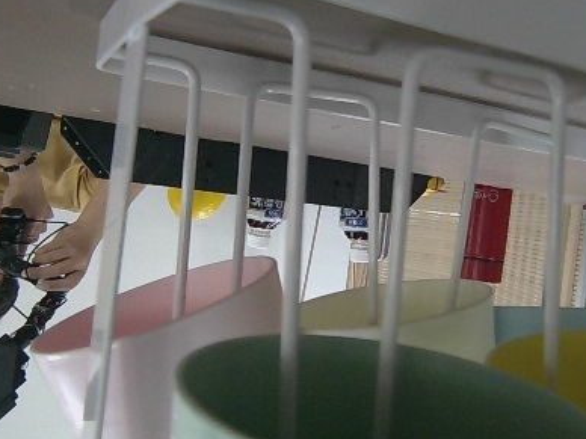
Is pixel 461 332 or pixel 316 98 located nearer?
pixel 461 332

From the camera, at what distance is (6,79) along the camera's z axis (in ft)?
1.251

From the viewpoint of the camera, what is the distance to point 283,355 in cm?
14.3

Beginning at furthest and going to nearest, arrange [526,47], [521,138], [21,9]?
1. [521,138]
2. [21,9]
3. [526,47]

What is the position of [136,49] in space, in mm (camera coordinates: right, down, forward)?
(-34, -37, 155)

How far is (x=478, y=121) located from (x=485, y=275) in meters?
0.645

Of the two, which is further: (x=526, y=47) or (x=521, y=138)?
(x=521, y=138)

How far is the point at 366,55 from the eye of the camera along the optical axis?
21.0 centimetres

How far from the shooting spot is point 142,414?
0.606 feet

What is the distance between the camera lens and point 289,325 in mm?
141

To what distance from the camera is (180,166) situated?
621 mm

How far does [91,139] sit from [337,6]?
450mm

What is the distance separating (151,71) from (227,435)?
0.486 ft

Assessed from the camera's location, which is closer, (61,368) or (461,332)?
(61,368)

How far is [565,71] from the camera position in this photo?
0.195 metres

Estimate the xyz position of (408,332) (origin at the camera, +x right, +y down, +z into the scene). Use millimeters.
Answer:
(34, 34, 208)

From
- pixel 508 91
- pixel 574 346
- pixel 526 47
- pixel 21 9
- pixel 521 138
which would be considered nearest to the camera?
pixel 526 47

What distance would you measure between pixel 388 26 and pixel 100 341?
10.1cm

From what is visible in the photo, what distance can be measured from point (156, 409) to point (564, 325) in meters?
0.150

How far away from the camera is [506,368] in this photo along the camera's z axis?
17.5 centimetres

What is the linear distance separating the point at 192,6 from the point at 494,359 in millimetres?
119

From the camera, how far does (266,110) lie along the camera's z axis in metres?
0.372

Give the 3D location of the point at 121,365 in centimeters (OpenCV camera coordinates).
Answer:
(-4.3, 3.7, 18.1)
